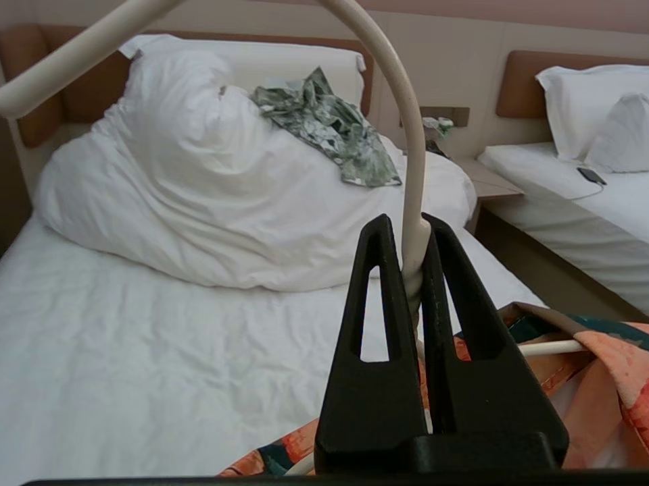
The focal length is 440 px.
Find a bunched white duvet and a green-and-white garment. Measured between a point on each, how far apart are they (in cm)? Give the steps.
Bunched white duvet: at (217, 189), depth ~ 92.0 cm
Green-and-white garment: at (332, 128), depth ~ 98.5 cm
Gap in the image plane ~ 27.7 cm
Depth gap = 98.5 - 92.0 = 6.5 cm
Distance = sqrt(gap in the image plane**2 + depth gap**2) = sqrt(27.7**2 + 6.5**2) = 28.5 cm
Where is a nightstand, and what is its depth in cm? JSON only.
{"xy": [491, 185], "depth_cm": 184.3}
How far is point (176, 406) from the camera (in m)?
0.688
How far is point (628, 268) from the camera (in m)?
1.447
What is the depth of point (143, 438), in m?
0.636
